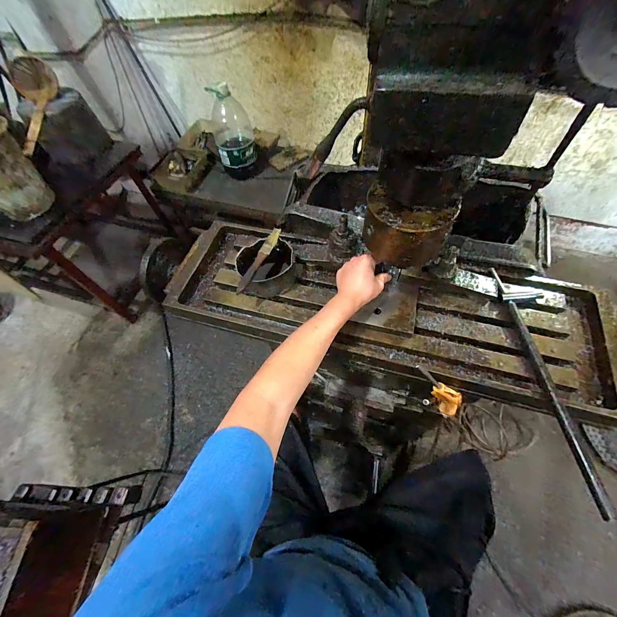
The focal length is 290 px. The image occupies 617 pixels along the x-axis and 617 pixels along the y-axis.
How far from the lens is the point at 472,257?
22.35 inches

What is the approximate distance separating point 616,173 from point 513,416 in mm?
1169

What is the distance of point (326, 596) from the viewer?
279 mm

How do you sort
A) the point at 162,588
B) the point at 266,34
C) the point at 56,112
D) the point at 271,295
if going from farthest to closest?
the point at 266,34 → the point at 56,112 → the point at 271,295 → the point at 162,588

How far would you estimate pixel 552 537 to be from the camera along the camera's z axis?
3.337 ft

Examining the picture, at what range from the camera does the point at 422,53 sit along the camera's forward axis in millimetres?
222

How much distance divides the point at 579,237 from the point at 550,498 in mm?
1337

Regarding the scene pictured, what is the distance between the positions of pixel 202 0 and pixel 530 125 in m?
1.535

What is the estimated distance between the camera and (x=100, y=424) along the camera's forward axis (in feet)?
4.298

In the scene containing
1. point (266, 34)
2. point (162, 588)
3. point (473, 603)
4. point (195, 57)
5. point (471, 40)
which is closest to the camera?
point (162, 588)

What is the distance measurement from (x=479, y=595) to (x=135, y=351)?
1719mm

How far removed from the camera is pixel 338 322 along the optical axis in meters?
0.432

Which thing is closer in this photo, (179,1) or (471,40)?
(471,40)

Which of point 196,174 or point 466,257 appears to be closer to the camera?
point 466,257

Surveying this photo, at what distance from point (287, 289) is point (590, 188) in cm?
167.7

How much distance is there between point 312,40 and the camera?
1.209 m

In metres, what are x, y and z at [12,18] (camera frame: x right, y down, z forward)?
(-1.434, -1.404, 1.403)

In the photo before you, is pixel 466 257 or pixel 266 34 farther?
pixel 266 34

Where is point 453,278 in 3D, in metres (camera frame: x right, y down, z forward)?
(0.251, -0.051, 0.504)

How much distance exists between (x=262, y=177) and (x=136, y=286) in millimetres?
867

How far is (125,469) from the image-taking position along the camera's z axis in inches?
47.58

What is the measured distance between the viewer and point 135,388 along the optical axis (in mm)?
1403

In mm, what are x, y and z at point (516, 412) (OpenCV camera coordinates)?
(842, 421, 1171)
